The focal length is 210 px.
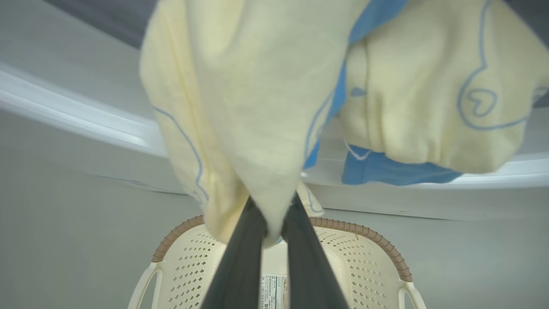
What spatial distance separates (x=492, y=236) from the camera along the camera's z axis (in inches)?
14.52

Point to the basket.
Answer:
(360, 234)

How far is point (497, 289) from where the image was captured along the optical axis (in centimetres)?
33.7

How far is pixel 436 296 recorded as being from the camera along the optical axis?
0.33 meters

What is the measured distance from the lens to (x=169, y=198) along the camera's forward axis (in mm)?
380

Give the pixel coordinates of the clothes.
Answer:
(265, 107)
